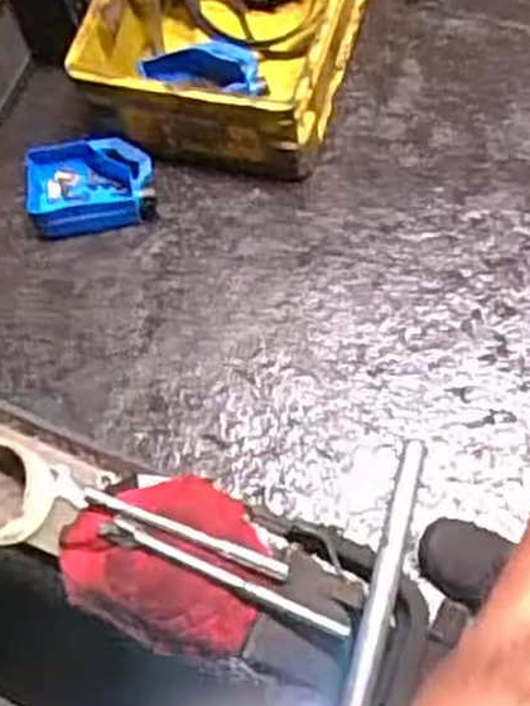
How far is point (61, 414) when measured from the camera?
1527mm

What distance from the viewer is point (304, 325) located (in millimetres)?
1527

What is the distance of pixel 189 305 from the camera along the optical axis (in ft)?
5.102

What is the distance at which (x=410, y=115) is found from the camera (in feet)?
5.447

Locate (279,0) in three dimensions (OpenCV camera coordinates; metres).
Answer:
(0.027, -0.654, 1.749)

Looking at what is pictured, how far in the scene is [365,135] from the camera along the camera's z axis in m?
1.672

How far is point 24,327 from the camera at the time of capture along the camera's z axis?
1565 mm

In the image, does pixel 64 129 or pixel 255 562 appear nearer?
pixel 255 562

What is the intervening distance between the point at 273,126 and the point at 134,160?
264 millimetres

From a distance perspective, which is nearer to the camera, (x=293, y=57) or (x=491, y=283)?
(x=491, y=283)

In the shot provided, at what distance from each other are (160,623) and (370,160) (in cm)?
99.8

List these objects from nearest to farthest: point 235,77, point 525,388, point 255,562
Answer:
point 255,562
point 525,388
point 235,77

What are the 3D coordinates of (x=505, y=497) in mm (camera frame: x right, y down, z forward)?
(335, 199, 1368)

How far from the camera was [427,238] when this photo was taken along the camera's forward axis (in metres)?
1.564

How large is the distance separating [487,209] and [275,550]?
0.888 meters

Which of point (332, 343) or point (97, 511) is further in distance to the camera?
point (332, 343)

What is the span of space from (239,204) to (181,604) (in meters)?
0.880

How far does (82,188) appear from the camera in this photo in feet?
5.370

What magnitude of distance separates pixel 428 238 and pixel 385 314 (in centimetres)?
15.5

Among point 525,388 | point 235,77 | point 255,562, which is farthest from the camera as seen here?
point 235,77

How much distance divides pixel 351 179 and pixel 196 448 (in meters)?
0.532

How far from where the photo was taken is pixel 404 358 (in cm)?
148.5

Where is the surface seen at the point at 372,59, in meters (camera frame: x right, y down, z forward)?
(0.196, -0.533, 1.719)
